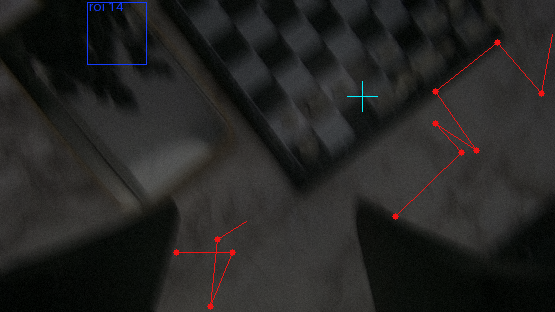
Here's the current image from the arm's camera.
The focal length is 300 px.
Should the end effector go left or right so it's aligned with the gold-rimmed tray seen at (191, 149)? left
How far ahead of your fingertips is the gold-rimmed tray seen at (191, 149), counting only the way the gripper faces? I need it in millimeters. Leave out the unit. 125
